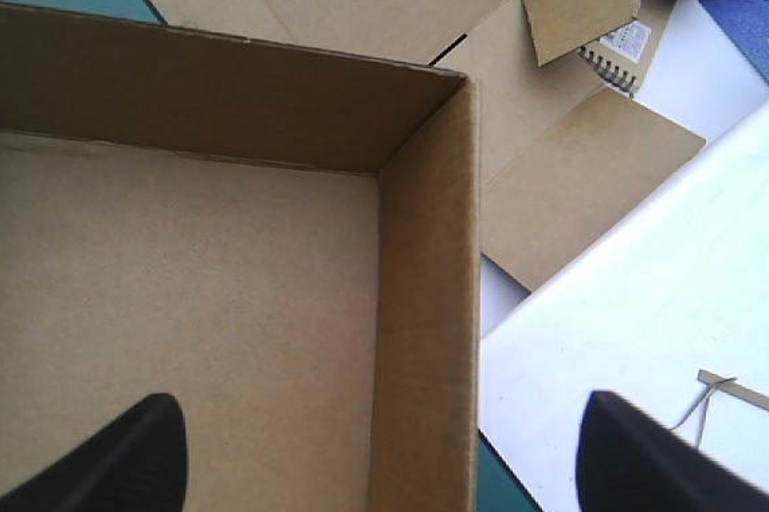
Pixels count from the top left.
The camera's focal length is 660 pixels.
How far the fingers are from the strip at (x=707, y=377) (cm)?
roughly 28.6 cm
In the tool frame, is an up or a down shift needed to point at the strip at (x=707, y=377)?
down
